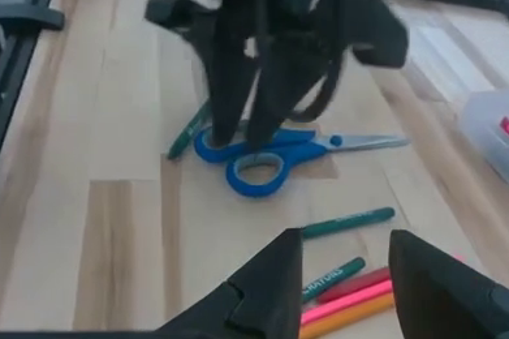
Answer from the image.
How big is the sideways gap from the hand to the scissors, and which way, in cm? Round it.
Answer: left 2
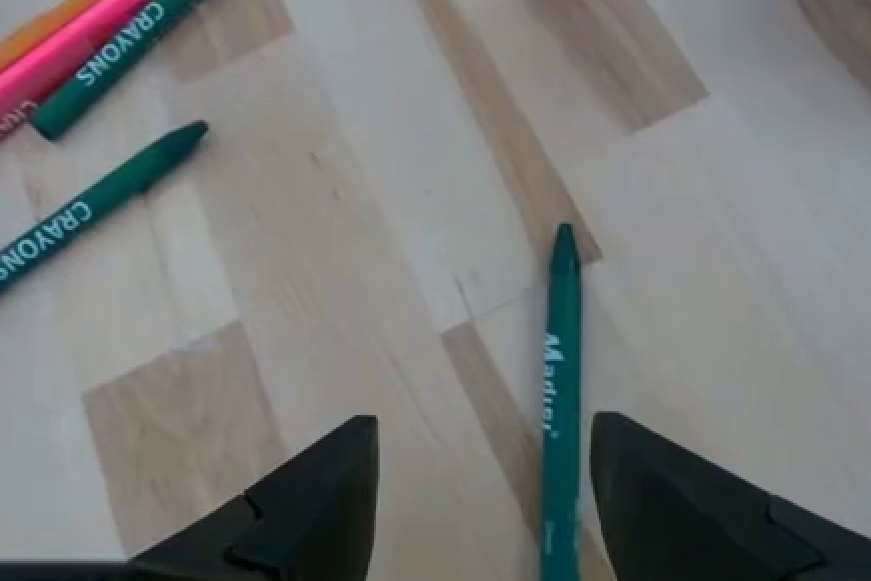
How big is the sideways gap from the hand to the short green pencil at <559, 389>, and which way, in cm? Round it.
Answer: right 2
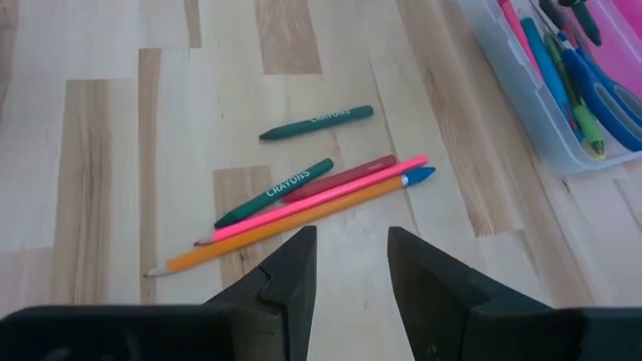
How big is the sideways gap from the hand to the separate short green crayon at <273, 195>, and which way, in cm? Round it.
Answer: left 4
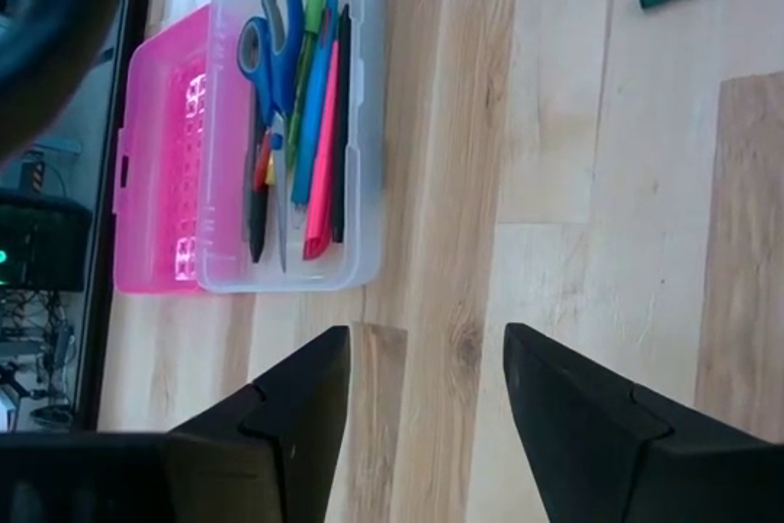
How big is the sideways gap from the hand to the pink pencil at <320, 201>, and which way, in cm? Round it.
Answer: left 5
